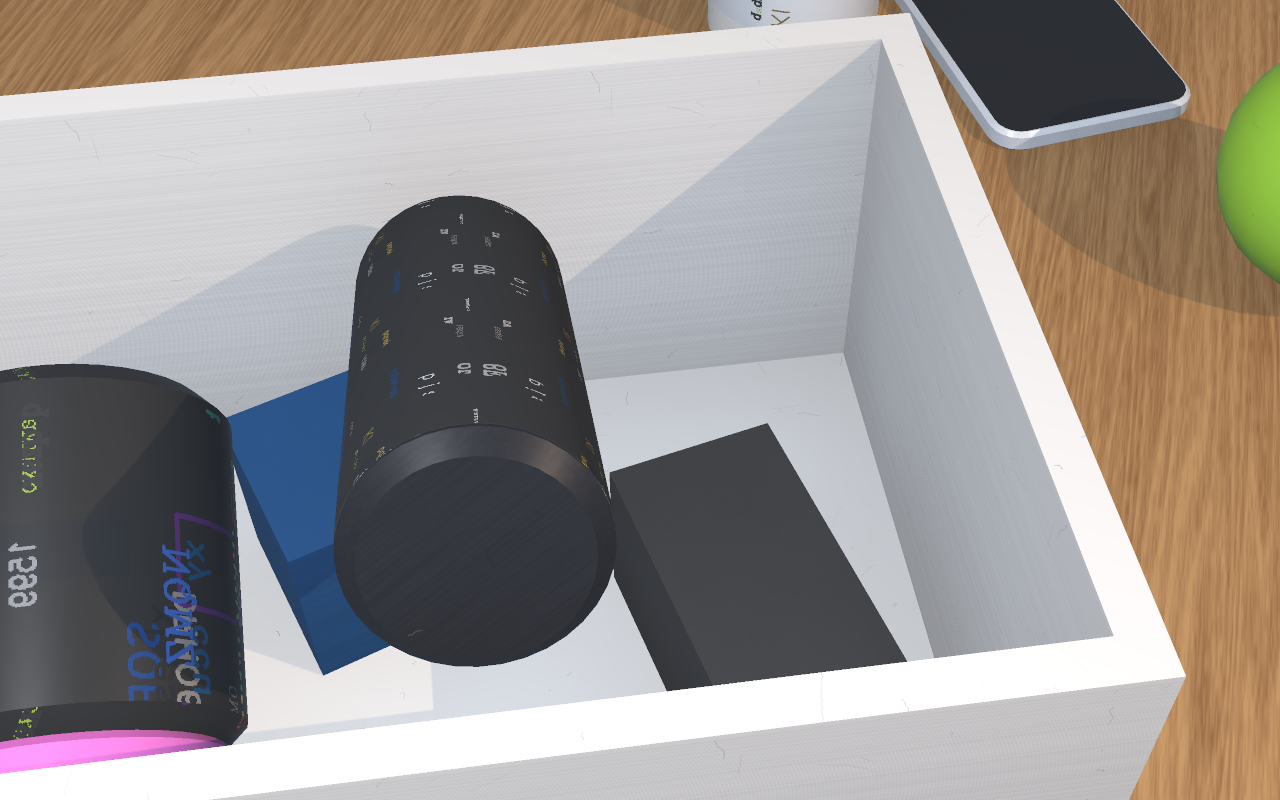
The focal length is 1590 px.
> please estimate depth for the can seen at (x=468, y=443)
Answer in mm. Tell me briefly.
About 285 millimeters from the camera.
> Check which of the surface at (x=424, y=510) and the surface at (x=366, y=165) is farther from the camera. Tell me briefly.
The surface at (x=366, y=165) is farther.
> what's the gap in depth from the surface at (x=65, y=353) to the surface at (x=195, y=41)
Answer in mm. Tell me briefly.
It's 159 millimeters deeper.
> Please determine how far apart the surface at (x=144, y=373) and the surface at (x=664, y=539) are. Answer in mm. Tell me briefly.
I get 129 millimeters.
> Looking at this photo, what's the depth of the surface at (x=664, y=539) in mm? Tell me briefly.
It's roughly 388 millimeters from the lens.
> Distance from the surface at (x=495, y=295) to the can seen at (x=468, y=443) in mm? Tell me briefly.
Roughly 65 millimeters in a straight line.
